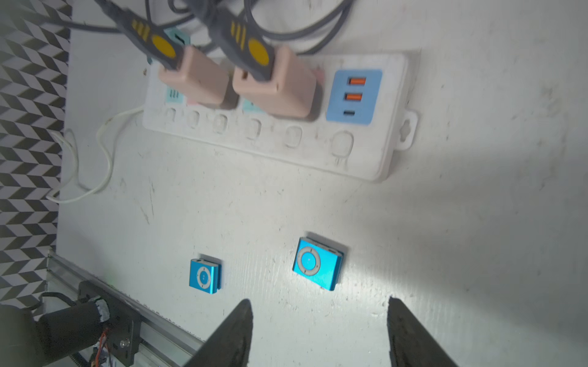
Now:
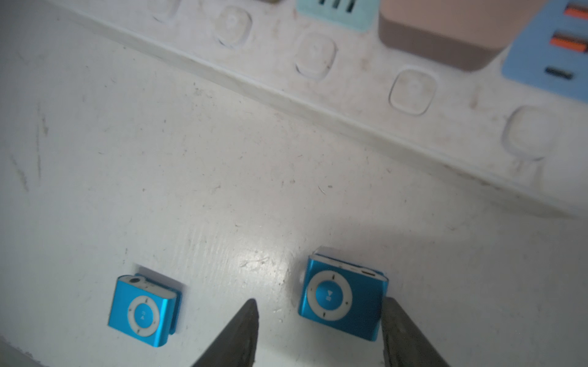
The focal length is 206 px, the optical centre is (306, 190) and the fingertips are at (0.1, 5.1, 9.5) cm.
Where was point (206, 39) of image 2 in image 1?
[210, 132]
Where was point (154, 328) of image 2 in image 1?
[209, 283]
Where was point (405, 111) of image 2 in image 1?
[291, 146]
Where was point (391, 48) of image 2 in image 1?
[281, 118]
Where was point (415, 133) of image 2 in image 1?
[296, 156]
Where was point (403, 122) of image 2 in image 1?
[290, 152]
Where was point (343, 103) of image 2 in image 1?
[266, 148]
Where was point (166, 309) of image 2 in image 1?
[213, 272]
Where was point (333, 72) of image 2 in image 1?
[260, 135]
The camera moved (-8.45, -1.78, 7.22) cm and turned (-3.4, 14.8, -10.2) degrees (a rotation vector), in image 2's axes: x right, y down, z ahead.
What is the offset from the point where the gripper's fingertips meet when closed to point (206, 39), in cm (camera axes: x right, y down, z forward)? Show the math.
In image 1: (210, 132)
Lens distortion: small
Without the rotation = (210, 132) rotated by (3.4, -14.8, 10.2) degrees = (148, 82)
Disparity in x = 148 - 206 = -58 px
Pixels from centre = 148 - 306 = -158 px
Depth = (focal length * move right - pixels from centre * move ahead) / disparity = (206 * (-8.45) - (-158) * 7.22) / (-58) = (-1740.7 - (-1140.76)) / (-58) = -599.94 / (-58) = 10.3 cm
Right of the camera ≈ -5.0 cm
Down from the camera ≈ -7.1 cm
Offset = (right, down, depth) - fingertips = (-5.0, -7.1, 10.3) - (0.1, 5.1, 9.5) = (-5.1, -12.2, 0.8) cm
Between the fingers? no
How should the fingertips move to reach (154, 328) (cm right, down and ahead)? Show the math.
In image 1: (209, 283)
Lens distortion: small
Without the rotation = (209, 283) rotated by (3.4, -14.8, 10.2) degrees = (119, 258)
Disparity in y = 258 - 328 = -70 px
Pixels from centre = 258 - 190 = 68 px
Depth = (focal length * move down - pixels from centre * move ahead) / disparity = (206 * (-1.78) - 68 * 7.22) / (-70) = (-366.68 - 490.96) / (-70) = -857.64 / (-70) = 12.3 cm
Right of the camera ≈ -9.2 cm
Down from the camera ≈ 7.7 cm
Offset = (right, down, depth) - fingertips = (-9.2, 7.7, 12.3) - (0.1, 5.1, 9.5) = (-9.3, 2.6, 2.8) cm
Between the fingers? no
